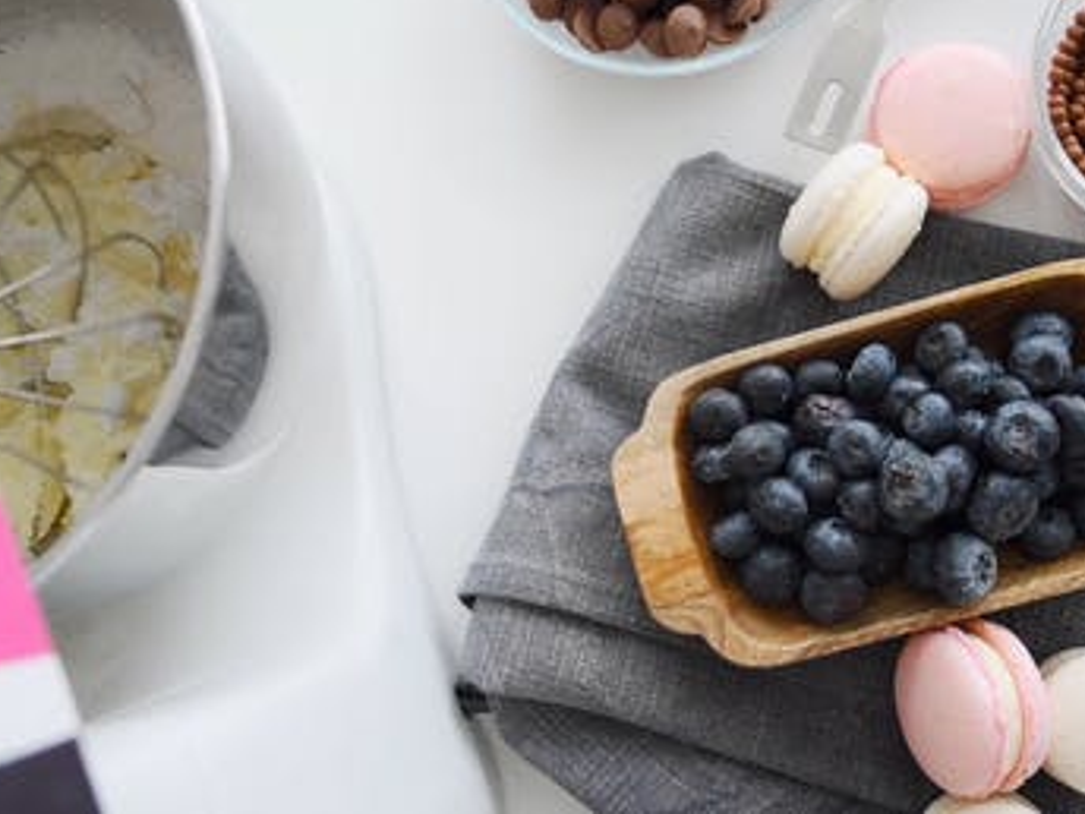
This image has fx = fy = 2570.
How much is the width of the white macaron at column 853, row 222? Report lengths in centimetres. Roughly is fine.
4 cm
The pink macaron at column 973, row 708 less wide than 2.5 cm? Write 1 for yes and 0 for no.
0
